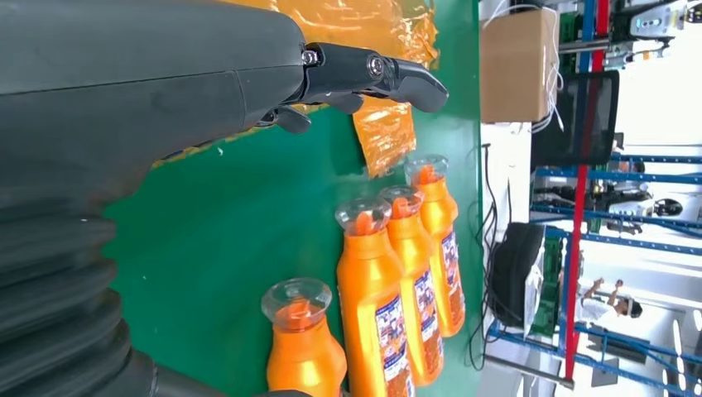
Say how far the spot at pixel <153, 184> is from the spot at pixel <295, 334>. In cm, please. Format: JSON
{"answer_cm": 16.1}
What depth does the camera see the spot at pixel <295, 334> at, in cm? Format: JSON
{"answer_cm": 29.6}
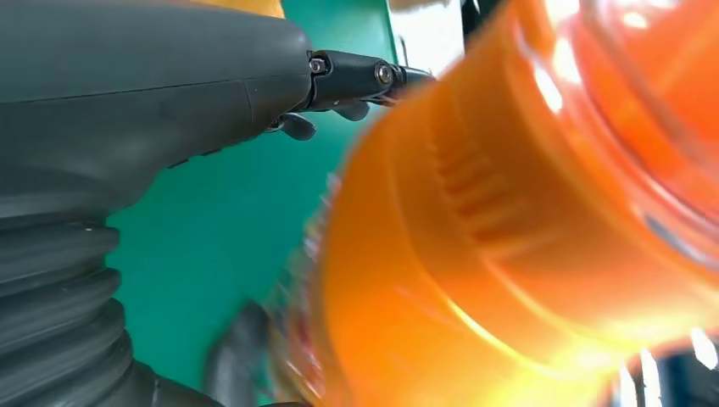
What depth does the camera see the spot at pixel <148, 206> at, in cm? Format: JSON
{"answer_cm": 30.5}
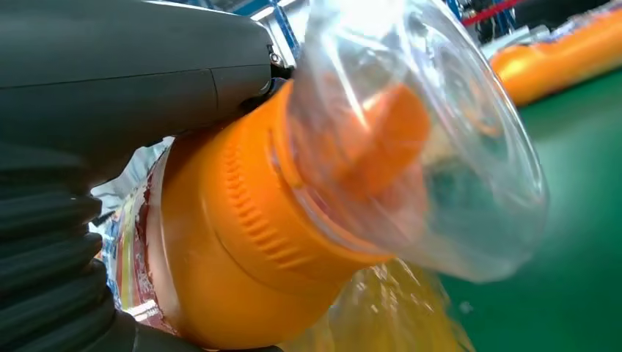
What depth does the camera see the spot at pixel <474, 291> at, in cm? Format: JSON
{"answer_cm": 15.9}
